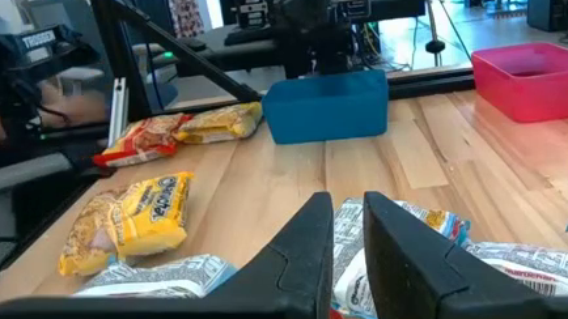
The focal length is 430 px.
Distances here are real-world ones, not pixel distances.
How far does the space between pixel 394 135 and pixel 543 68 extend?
11.90 inches

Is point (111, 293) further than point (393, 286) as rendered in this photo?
Yes

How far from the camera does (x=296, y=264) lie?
68 mm

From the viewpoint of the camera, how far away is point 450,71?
733 millimetres

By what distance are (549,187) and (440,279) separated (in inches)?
16.35

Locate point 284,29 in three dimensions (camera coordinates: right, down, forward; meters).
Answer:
(0.002, -0.166, 0.533)

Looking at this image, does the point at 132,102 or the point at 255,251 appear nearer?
the point at 255,251

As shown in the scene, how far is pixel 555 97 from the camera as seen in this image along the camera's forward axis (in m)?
0.528

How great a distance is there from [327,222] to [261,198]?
409 millimetres

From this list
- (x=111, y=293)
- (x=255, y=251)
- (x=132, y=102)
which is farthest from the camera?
(x=132, y=102)

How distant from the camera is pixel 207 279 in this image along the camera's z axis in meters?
0.325

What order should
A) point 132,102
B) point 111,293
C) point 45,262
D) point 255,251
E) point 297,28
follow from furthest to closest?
point 132,102 > point 297,28 > point 45,262 > point 255,251 > point 111,293

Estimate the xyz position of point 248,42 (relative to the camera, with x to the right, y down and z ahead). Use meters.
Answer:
(-0.052, -0.173, 0.622)

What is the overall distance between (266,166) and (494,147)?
0.287m

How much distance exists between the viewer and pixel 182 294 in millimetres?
305

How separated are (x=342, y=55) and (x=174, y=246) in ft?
1.322

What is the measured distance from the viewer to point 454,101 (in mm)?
665

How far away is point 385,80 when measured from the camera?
590 mm

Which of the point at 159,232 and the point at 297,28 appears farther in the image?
the point at 297,28

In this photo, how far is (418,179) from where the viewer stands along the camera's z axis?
0.462 meters

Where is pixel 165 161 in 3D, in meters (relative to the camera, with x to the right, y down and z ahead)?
(-0.175, 0.002, 0.649)

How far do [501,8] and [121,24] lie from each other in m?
4.211

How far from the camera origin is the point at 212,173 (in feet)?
1.913
